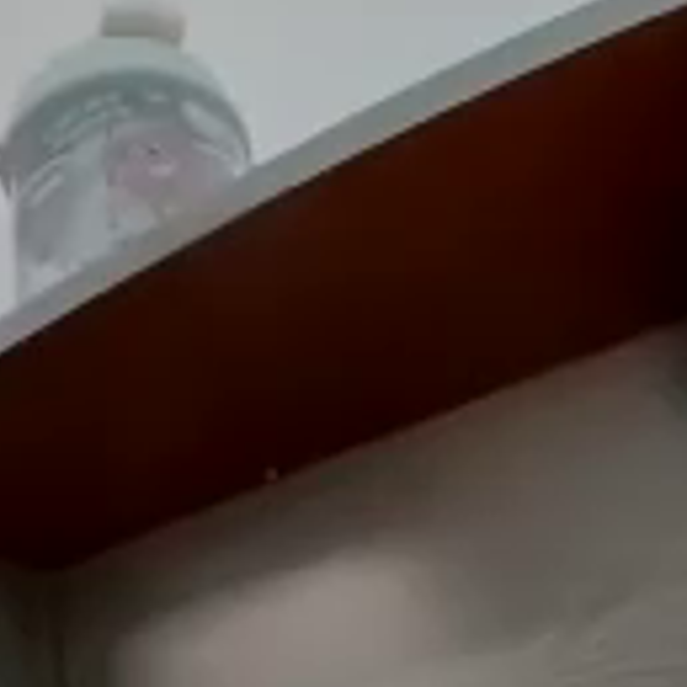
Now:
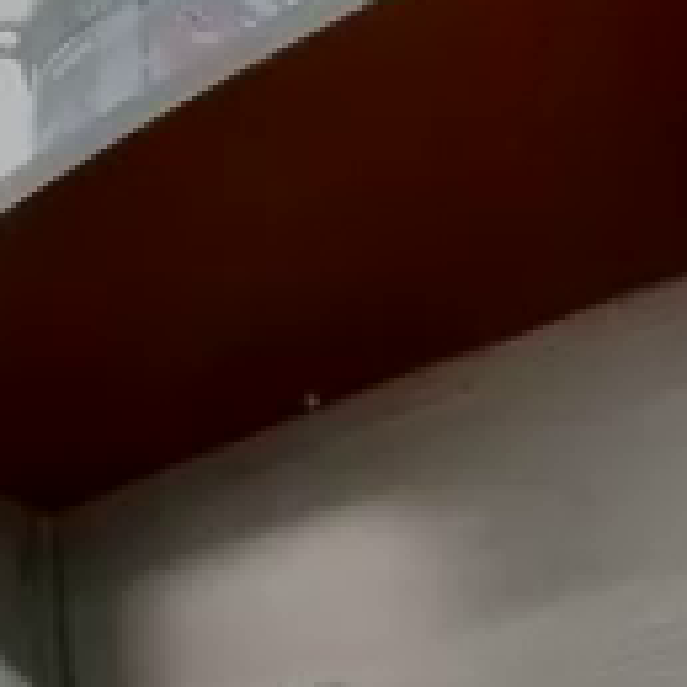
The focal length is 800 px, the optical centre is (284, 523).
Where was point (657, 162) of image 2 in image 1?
[561, 270]
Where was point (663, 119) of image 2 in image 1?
[562, 239]
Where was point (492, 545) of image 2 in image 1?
[436, 598]
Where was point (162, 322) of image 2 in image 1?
[140, 422]
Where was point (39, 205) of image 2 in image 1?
[31, 344]
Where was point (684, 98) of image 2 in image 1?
[579, 221]
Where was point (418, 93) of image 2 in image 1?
[344, 241]
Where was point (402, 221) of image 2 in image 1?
[341, 334]
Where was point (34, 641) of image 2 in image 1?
out of view
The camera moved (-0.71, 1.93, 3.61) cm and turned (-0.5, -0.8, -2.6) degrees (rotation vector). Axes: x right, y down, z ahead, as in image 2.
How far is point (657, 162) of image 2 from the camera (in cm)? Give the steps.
Match in image 1: (561, 270)
Lens distortion: too large to triangulate
Estimated depth ≈ 17.9 cm
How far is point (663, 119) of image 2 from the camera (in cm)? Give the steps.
Match in image 1: (562, 239)
Lens distortion: too large to triangulate
Estimated depth ≈ 16.5 cm
